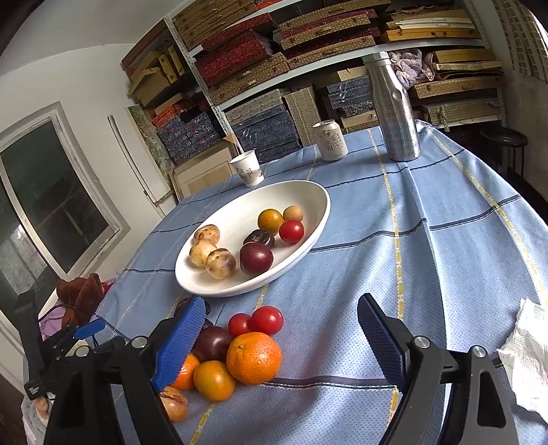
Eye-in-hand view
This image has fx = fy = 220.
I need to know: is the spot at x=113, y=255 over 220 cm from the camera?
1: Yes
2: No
2: No
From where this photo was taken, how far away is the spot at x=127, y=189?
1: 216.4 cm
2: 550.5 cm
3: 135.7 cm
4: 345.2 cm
3: 135.7 cm
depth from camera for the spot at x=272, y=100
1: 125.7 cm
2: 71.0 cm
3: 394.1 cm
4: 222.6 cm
1: 125.7 cm
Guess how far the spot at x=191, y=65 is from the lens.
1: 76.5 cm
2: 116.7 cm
2: 116.7 cm
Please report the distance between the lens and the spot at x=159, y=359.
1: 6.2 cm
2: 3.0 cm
1: 6.2 cm
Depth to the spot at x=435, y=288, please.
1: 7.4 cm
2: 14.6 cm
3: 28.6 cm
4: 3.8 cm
2: 14.6 cm
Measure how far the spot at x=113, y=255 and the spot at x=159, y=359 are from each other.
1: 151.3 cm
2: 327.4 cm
1: 151.3 cm
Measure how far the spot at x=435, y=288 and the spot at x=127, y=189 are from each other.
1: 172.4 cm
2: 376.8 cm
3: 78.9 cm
1: 172.4 cm
